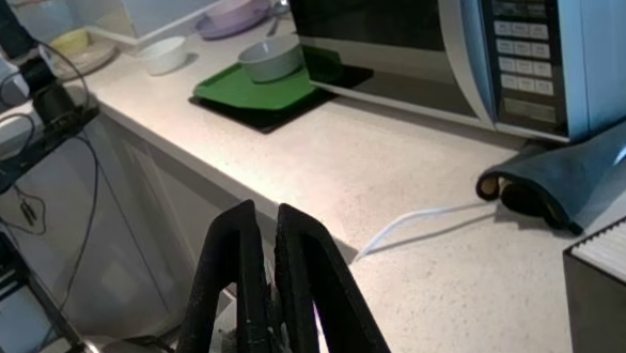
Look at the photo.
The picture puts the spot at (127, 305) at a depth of 1.822 m.
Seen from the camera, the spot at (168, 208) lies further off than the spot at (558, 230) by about 0.820 m.
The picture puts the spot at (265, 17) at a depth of 1.625 m.
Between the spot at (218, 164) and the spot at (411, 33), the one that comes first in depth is the spot at (411, 33).
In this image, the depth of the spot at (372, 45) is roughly 0.954 m.
